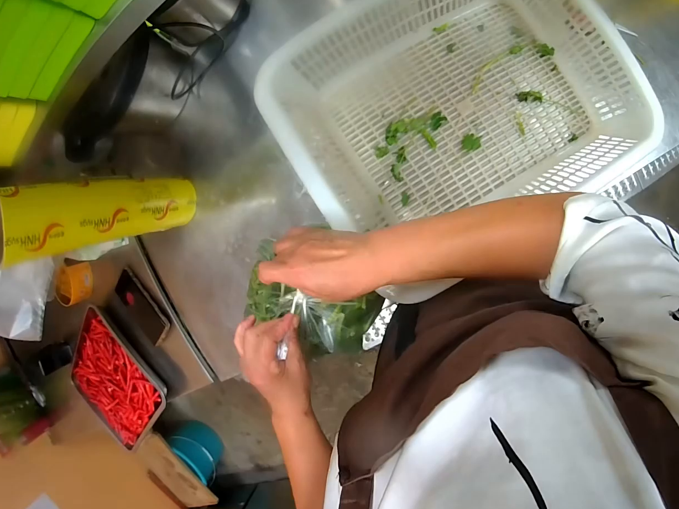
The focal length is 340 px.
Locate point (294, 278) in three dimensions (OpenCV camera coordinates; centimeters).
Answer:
(-4.4, 2.3, 33.0)

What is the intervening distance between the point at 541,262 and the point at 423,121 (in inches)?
11.49

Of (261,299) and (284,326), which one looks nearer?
(284,326)

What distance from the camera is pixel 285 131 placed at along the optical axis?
373mm

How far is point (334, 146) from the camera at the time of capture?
1.574ft

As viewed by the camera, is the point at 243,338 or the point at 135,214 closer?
the point at 243,338

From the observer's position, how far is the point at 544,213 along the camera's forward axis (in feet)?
0.811

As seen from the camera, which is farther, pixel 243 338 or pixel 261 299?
pixel 261 299

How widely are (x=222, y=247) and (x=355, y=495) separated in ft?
1.529

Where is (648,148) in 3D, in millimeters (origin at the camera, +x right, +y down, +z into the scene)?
(376, -134, 276)

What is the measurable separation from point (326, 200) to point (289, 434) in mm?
276

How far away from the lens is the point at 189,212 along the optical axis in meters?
0.556

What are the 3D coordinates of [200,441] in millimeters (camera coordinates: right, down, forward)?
(-769, 977, 1510)

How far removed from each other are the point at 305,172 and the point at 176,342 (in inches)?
17.95

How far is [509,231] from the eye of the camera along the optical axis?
0.258 m

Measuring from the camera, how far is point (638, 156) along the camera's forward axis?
0.934 ft

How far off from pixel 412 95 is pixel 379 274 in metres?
0.297

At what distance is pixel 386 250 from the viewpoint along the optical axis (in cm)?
30.0

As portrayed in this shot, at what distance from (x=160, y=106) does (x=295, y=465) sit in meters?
0.567

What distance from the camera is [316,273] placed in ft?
1.060

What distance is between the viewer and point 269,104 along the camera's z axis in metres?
0.376
